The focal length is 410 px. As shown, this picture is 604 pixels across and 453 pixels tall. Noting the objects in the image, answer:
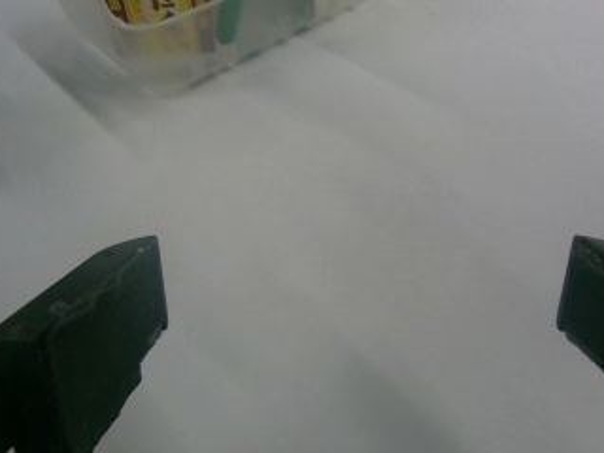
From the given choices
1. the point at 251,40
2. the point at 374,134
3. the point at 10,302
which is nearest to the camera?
the point at 10,302

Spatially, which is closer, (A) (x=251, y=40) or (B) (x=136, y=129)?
(B) (x=136, y=129)

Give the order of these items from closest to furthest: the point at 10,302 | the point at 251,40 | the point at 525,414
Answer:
the point at 525,414, the point at 10,302, the point at 251,40

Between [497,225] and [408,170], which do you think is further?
[408,170]

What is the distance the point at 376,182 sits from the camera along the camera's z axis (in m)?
0.218

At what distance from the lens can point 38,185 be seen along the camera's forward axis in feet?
0.748

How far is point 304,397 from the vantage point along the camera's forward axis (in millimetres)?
154

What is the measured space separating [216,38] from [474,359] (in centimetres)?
23.4

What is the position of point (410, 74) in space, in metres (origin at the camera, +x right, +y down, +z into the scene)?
(0.074, -0.104, 0.275)

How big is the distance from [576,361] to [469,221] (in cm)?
7.5

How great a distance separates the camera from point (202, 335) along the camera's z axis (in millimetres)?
172

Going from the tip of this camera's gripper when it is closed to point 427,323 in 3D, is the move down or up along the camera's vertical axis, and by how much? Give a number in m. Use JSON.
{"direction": "down", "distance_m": 0.034}

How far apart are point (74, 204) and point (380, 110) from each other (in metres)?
0.181

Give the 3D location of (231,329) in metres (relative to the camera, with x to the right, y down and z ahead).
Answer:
(-0.029, 0.043, 0.172)

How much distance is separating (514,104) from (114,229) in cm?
24.4

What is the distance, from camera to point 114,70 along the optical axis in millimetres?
291

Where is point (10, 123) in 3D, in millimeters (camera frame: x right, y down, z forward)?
(-178, -63, 260)

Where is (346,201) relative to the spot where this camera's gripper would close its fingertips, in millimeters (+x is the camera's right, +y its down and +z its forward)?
(8, -20, 99)

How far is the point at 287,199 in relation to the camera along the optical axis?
214 mm

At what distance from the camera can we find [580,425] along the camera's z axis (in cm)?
14.1

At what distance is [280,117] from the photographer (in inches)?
9.98

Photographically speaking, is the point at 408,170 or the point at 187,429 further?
the point at 408,170

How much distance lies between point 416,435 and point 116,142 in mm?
219

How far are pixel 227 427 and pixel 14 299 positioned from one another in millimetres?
113

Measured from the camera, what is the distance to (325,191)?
21.5cm

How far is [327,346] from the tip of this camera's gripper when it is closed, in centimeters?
6.8

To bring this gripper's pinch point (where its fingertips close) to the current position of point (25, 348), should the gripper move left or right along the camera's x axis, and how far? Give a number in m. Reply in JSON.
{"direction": "left", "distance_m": 0.052}
